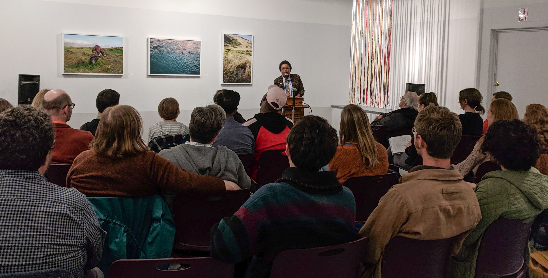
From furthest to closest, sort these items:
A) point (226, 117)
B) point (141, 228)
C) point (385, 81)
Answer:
1. point (385, 81)
2. point (226, 117)
3. point (141, 228)

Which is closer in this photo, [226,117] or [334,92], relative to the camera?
[226,117]

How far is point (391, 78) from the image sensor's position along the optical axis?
9453 mm

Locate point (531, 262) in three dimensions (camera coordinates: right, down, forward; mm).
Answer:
(1526, 730, 2564)

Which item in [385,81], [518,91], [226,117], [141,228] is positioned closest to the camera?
[141,228]

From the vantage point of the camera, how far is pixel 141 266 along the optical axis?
151 cm

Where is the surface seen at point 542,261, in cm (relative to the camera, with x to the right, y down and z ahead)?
(157, 72, 253)

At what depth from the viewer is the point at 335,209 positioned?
1716 mm

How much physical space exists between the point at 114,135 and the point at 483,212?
1910 millimetres

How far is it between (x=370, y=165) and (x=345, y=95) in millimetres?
7437

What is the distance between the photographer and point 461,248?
2.16 metres

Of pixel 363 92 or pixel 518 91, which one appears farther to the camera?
pixel 363 92

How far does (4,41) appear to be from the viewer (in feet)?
22.8

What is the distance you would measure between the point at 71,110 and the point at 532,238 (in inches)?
168

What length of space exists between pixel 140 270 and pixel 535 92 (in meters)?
7.49

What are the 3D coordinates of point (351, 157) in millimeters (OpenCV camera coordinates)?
(570, 137, 3180)

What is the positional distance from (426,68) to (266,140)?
576cm

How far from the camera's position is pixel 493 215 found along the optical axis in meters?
2.07

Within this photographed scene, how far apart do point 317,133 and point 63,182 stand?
6.85 ft

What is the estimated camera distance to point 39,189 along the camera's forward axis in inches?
61.1

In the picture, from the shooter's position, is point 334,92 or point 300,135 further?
point 334,92

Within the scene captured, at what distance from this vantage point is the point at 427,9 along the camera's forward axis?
854cm

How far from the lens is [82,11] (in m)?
7.38
